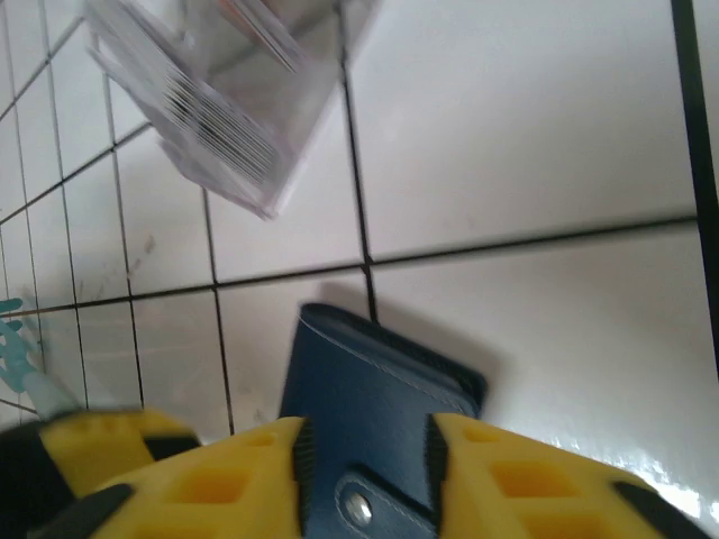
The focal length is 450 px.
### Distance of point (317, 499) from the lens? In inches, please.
6 inches

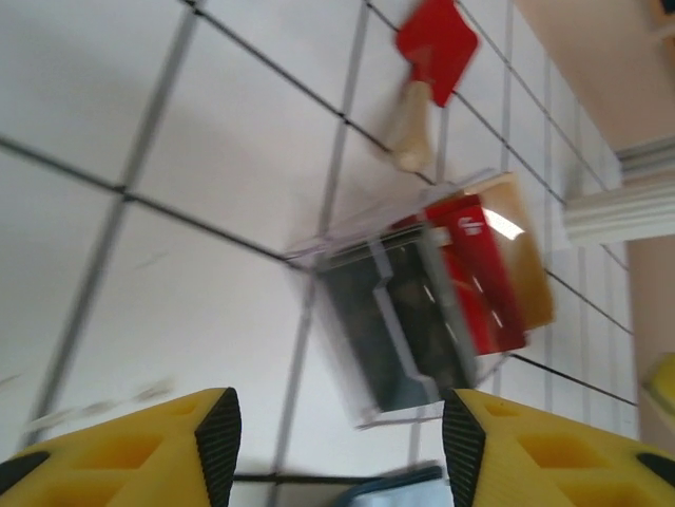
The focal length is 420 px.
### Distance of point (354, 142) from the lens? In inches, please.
10 inches

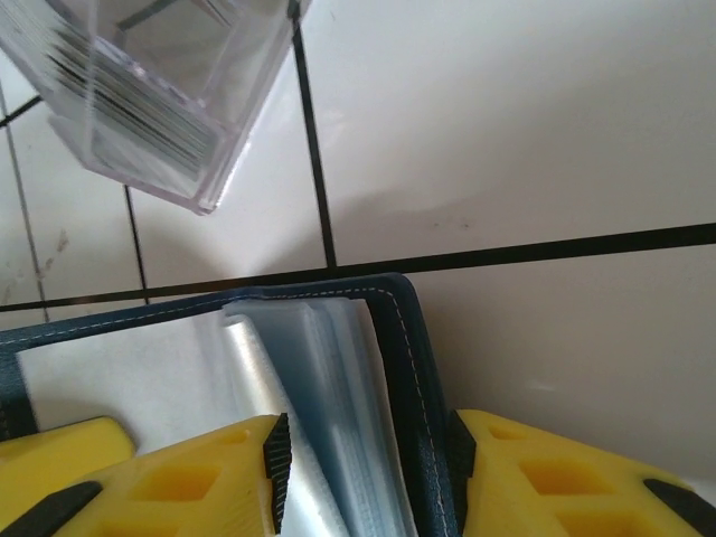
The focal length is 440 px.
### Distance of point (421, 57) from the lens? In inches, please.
4 inches

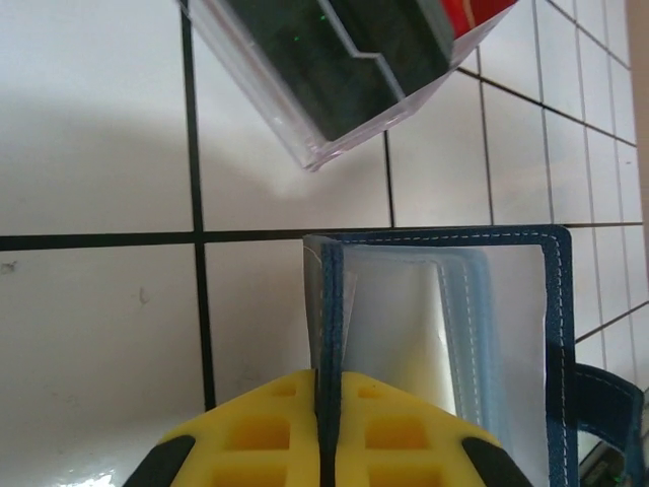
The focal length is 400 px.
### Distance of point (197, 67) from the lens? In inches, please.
5 inches

